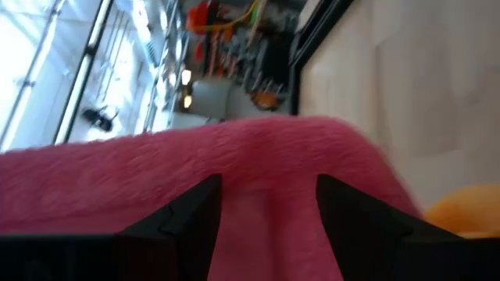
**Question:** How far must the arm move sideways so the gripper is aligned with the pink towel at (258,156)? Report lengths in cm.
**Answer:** left 0.7 cm

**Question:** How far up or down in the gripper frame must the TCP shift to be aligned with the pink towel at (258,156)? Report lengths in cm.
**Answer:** up 1.5 cm

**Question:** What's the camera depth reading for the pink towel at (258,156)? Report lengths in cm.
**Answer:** 10.3 cm

